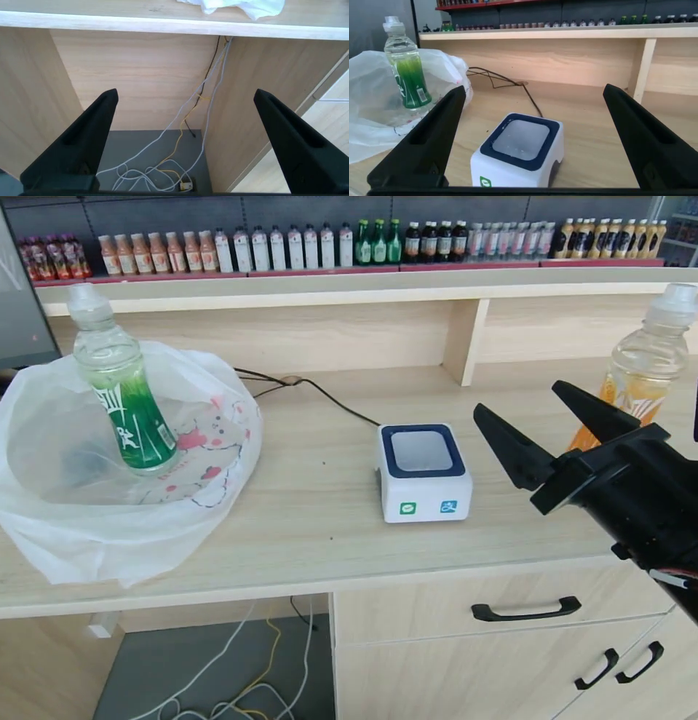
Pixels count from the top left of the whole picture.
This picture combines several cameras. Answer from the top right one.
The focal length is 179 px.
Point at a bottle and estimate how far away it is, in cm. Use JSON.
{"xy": [408, 73], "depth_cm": 44.4}
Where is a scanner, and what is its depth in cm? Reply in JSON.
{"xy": [519, 152], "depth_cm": 22.7}
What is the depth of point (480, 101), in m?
0.520
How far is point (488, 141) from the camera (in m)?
0.251
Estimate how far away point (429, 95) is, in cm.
49.8
